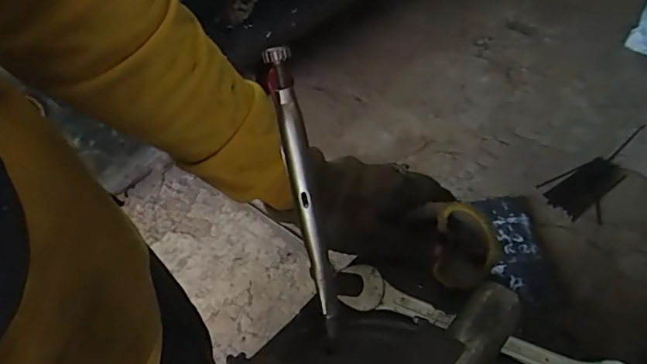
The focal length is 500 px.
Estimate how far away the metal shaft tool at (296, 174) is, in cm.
29.3
